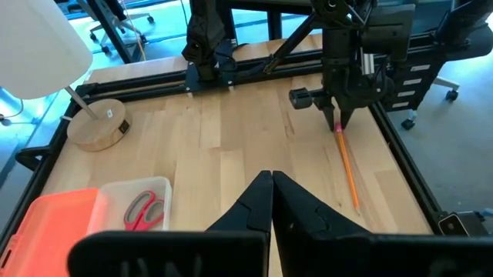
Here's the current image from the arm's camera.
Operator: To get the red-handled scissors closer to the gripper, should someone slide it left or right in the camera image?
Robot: right
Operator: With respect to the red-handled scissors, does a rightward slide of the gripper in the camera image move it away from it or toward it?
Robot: away from it
